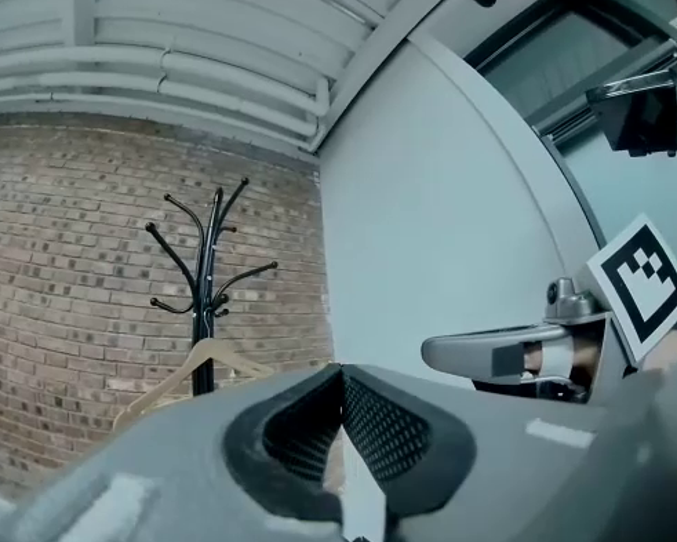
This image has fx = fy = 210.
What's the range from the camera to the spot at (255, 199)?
~110.1 centimeters

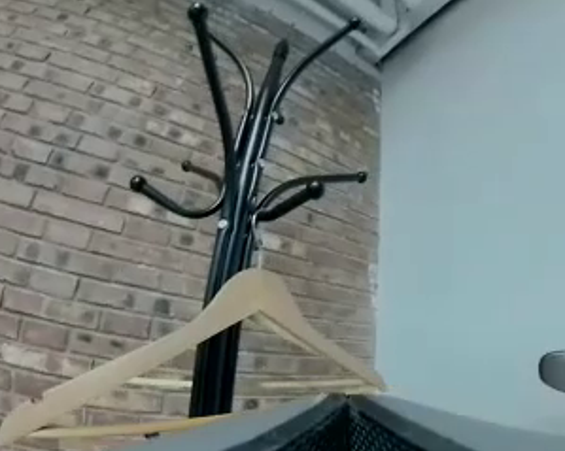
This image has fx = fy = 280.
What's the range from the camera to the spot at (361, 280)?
~94.0 centimeters

